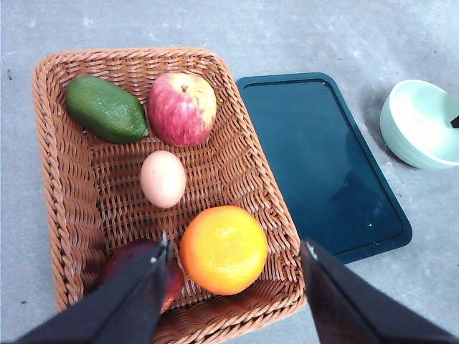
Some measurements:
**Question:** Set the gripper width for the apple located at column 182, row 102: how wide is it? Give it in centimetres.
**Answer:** 6.8 centimetres wide.

